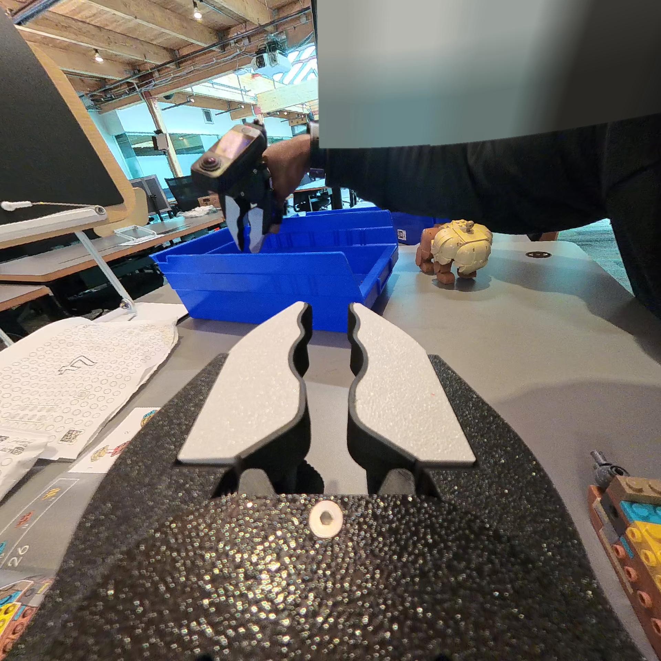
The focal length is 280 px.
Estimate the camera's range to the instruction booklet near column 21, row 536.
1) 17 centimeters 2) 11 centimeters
1
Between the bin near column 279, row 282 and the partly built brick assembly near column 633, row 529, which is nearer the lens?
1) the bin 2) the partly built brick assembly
2
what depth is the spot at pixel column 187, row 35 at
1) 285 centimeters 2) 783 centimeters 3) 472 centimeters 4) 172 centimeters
3
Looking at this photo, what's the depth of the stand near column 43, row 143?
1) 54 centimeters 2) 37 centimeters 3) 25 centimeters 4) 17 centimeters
2
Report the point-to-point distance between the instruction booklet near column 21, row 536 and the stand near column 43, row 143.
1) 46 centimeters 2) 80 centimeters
1
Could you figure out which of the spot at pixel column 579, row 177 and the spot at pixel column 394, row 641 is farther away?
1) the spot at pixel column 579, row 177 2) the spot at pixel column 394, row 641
1
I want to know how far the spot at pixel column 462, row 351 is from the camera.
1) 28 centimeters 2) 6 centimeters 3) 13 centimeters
1
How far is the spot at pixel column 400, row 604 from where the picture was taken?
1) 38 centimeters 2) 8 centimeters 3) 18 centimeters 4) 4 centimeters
4
